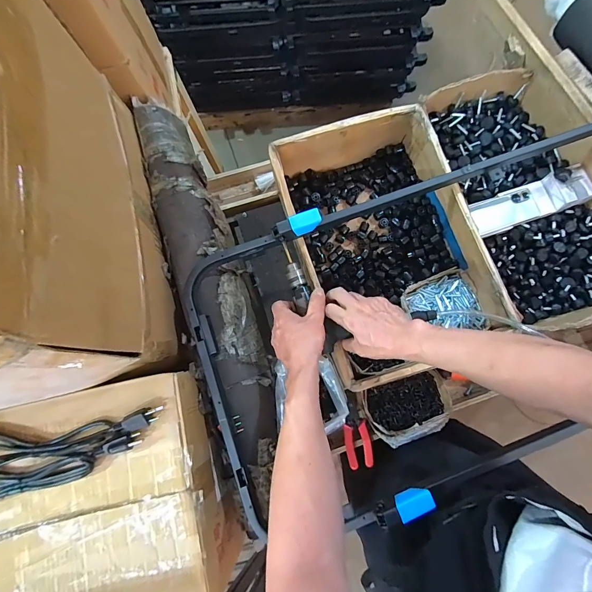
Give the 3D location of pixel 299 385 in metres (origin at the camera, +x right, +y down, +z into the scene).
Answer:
(0.007, 0.129, 0.490)

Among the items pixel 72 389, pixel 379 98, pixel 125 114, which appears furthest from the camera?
pixel 379 98

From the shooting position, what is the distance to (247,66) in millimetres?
1358

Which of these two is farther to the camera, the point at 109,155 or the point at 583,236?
the point at 583,236

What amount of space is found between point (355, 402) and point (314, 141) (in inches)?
23.08

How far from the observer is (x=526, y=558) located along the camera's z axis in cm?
28.9

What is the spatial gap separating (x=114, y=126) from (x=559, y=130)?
0.96 metres

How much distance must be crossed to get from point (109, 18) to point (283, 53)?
0.81 m

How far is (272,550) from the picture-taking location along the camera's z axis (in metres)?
0.39

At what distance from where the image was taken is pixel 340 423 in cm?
63.1

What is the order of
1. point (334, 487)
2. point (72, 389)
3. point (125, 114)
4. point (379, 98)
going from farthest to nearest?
point (379, 98) → point (125, 114) → point (72, 389) → point (334, 487)

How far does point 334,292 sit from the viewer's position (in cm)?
57.8

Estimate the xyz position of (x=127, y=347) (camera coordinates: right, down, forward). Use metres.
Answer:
(-0.231, 0.071, 0.494)

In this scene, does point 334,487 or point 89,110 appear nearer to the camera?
point 334,487

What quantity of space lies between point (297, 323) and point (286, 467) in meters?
0.20

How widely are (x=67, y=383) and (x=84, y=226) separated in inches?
8.23

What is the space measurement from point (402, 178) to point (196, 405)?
67.1 cm

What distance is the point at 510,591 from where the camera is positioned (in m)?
0.27

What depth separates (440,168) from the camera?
0.67m

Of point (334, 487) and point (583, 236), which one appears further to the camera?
point (583, 236)

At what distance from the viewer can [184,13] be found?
1.14m

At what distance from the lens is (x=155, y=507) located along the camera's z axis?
0.51m

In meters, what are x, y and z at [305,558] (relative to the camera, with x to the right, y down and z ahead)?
(0.013, 0.283, 0.372)
